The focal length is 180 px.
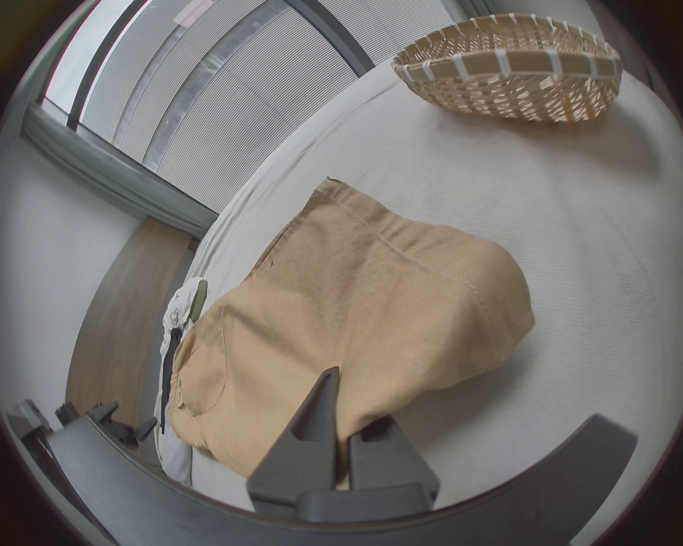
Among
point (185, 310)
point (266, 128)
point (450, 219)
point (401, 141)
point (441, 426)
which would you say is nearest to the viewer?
point (441, 426)

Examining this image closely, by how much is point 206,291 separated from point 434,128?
618 mm

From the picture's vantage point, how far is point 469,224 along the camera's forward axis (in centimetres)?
9.6

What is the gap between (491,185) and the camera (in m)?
0.09

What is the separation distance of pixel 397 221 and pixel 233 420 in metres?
0.23

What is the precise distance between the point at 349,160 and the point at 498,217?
8.29 inches

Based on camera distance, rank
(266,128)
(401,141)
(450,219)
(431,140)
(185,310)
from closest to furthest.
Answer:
(450,219)
(431,140)
(401,141)
(185,310)
(266,128)

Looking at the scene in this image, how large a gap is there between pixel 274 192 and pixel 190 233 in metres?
1.23

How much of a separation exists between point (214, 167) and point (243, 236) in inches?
38.32

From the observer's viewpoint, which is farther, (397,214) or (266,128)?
(266,128)

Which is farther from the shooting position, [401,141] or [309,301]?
[401,141]

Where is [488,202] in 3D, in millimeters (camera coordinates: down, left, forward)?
(-44, -92, 91)

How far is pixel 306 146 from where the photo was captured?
40.4 centimetres

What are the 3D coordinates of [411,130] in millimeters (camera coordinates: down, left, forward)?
(-170, -84, 175)

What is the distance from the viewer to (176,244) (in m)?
1.00

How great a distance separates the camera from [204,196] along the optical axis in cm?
103.4

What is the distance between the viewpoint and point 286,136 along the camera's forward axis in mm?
902

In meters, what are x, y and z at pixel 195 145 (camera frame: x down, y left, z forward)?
(-0.783, 0.885, 0.796)

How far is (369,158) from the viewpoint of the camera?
203 mm

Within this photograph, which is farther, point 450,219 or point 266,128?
point 266,128

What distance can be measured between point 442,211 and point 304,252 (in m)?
0.12

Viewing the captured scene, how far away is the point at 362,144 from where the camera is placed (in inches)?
9.13

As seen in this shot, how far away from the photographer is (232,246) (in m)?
0.44
